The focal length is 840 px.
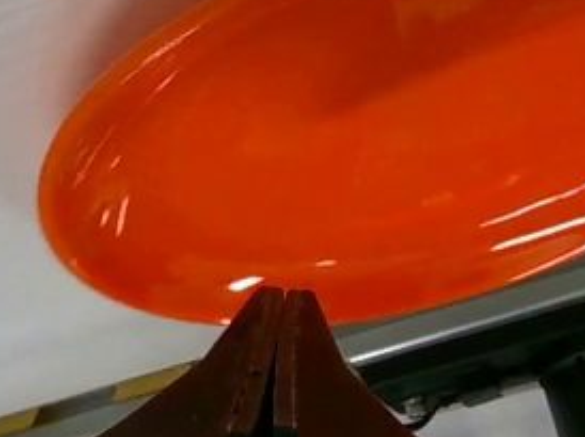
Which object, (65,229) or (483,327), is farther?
(483,327)

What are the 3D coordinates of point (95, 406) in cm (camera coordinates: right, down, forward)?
(-7.7, 7.3, 33.1)

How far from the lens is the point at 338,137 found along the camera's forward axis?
0.172 metres

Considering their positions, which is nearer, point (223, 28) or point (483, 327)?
point (223, 28)

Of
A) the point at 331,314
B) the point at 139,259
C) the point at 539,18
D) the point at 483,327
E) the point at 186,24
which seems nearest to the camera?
the point at 186,24

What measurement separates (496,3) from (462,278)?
0.098 meters

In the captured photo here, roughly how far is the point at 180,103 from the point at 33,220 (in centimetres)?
6.3

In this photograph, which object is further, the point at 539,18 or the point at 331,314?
the point at 331,314

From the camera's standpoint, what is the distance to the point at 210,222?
18.7cm

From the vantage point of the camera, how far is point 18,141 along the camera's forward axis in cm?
16.6

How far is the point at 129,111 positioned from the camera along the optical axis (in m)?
0.139

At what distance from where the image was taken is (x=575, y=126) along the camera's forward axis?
0.587 feet

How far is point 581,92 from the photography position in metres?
0.168

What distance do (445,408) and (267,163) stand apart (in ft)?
0.837

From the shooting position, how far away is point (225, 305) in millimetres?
211

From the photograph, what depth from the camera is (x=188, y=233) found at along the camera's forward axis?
0.187 metres

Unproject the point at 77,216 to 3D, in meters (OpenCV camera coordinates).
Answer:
(-0.041, 0.000, 0.163)

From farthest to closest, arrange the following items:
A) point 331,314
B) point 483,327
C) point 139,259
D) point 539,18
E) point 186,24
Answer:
point 483,327 → point 331,314 → point 139,259 → point 539,18 → point 186,24

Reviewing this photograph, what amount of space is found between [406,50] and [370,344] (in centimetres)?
18.5

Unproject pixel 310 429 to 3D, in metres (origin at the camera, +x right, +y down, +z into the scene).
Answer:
(0.002, 0.021, 0.084)

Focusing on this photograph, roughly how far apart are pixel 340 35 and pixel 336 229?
0.070 m

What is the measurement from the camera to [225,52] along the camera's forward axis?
14.0cm

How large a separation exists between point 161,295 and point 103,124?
0.069m
